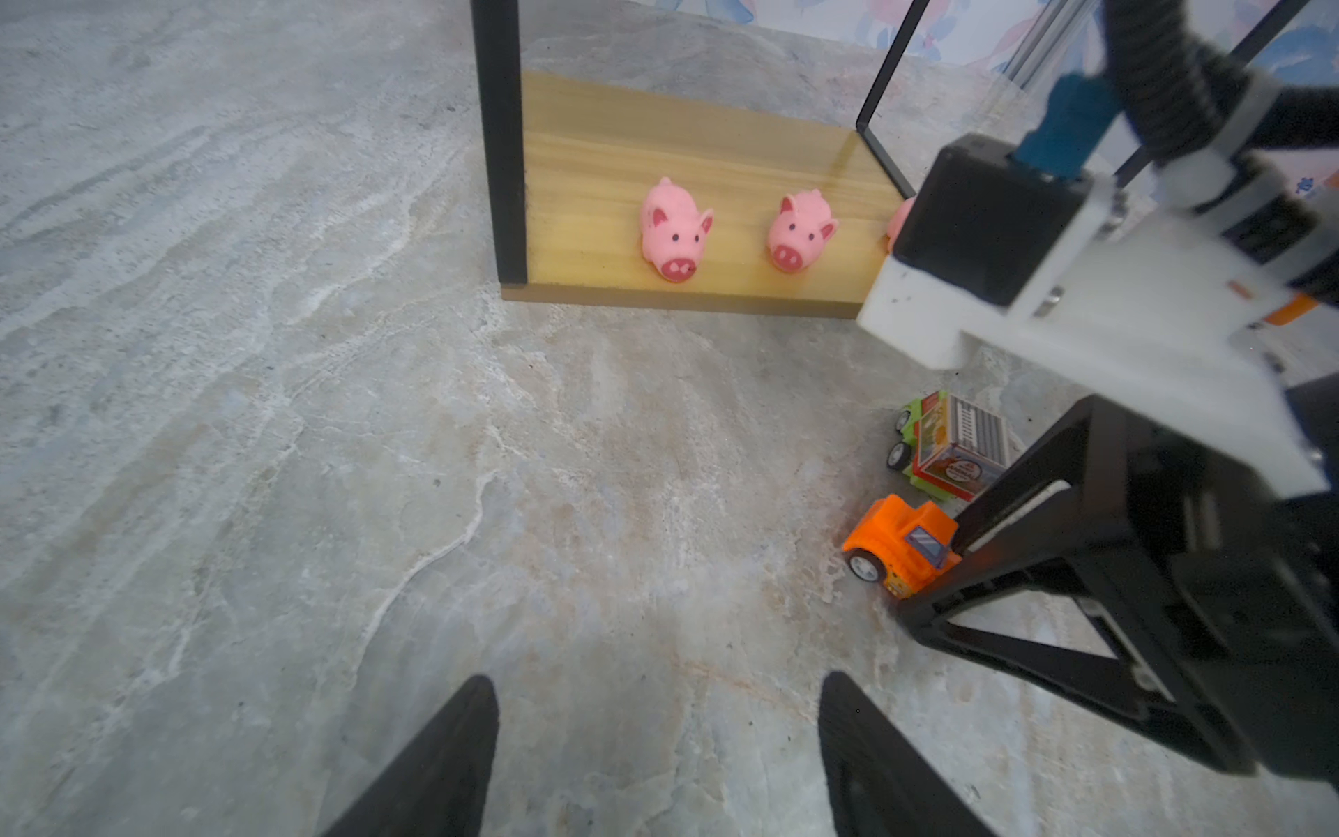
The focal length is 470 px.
the pink toy located at <676, 231> width across ... 3.4 cm.
the pink figurine located at <802, 231> width across ... 2.9 cm.
the pink figurine located at <802, 231> distance from lens ... 24.9 cm.
the pink figurine located at <802, 231> actual length ... 4.4 cm.
the orange car located at <899, 553> depth (from camera) ... 17.3 cm.
distance from camera to the pink toy located at <676, 231> ... 22.2 cm.
